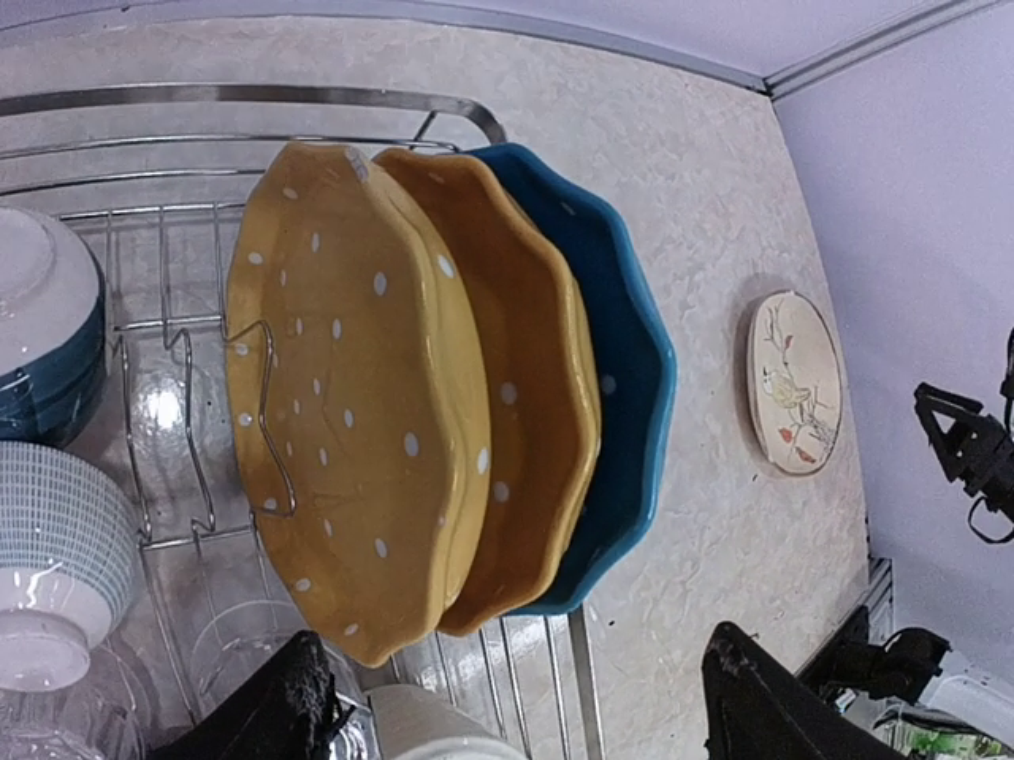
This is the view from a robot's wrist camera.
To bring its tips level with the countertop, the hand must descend 0.232 metres.
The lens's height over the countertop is 0.316 metres.
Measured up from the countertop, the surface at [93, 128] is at 0.000 metres.
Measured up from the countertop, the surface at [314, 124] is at 0.000 metres.
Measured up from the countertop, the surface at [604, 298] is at 0.188 metres.
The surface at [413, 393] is 0.186 metres above the countertop.
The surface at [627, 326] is 0.194 metres above the countertop.
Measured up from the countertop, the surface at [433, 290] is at 0.193 metres.
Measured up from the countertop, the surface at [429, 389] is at 0.193 metres.
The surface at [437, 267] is 0.193 metres above the countertop.
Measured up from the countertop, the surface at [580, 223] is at 0.184 metres.
